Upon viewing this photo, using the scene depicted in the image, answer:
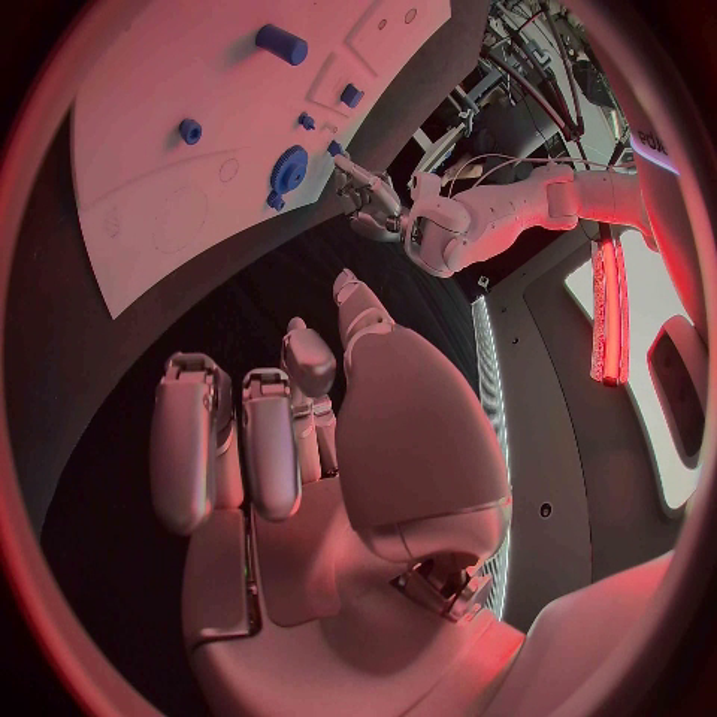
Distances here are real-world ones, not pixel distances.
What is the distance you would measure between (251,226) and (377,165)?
442mm

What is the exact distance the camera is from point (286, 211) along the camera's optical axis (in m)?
0.31

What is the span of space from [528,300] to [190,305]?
262.9 centimetres

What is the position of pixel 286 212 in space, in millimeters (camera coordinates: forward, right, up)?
(331, -126, 220)

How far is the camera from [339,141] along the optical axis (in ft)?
0.86

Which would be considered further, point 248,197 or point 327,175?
point 327,175

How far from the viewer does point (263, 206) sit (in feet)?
0.81

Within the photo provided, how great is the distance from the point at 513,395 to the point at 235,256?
6.238ft

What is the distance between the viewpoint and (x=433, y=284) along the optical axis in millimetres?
1787

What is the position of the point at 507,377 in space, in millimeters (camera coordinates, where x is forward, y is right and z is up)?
(1501, 1384, -134)

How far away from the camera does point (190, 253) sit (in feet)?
0.58

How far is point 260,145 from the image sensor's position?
0.507 ft

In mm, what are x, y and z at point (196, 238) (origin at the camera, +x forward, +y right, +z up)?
(172, -177, 109)

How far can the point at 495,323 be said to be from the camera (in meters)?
1.97

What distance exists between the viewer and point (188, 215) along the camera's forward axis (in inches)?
5.53

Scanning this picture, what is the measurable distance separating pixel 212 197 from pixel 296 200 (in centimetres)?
19.3

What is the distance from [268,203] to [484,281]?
2.76 metres

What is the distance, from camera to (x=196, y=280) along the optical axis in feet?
0.77

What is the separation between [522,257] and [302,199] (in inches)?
116.68
